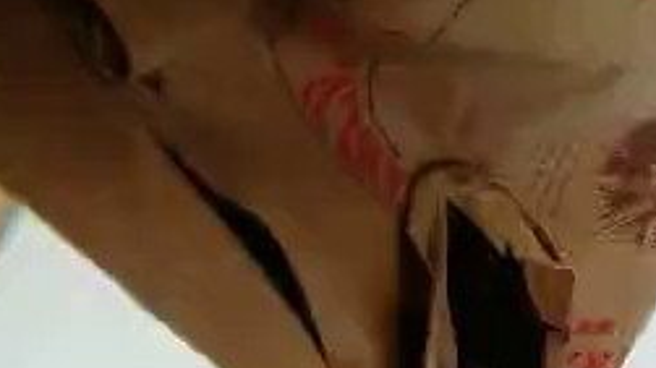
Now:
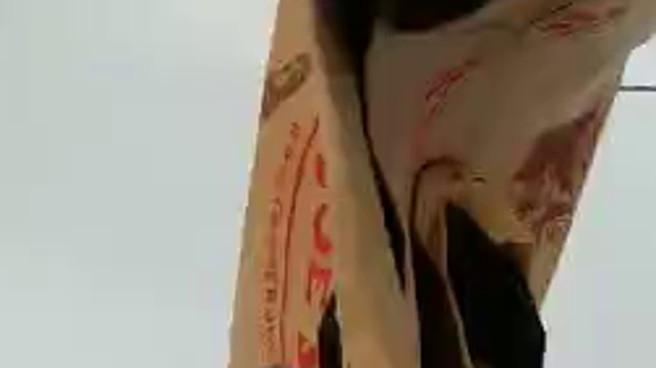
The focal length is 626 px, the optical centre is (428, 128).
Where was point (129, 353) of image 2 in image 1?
out of view
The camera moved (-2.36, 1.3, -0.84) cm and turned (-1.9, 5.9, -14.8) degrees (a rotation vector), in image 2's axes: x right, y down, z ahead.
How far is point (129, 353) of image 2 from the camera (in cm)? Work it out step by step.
In image 1: out of view, so can't triangulate
Depth by eye ≈ 103.0 cm
